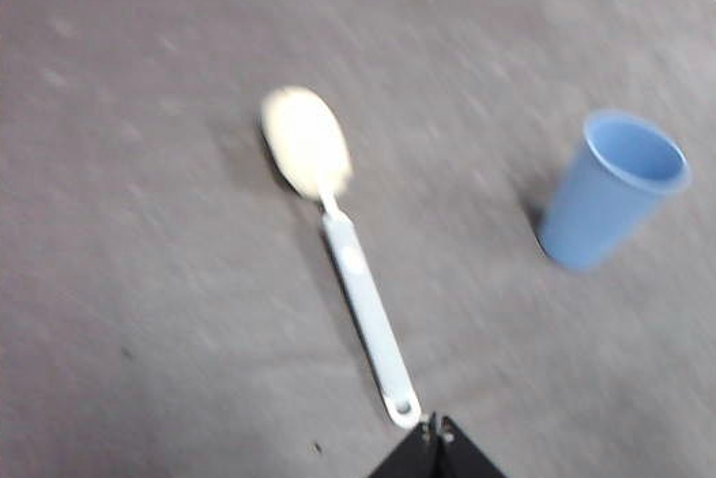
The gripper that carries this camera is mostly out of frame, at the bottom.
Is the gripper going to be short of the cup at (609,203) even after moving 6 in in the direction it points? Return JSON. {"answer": true}
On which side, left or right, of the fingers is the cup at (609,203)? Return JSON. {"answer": "right"}
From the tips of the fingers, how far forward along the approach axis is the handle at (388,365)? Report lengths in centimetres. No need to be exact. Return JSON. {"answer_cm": 25}
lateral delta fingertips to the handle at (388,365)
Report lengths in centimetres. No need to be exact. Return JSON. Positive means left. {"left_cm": 3}
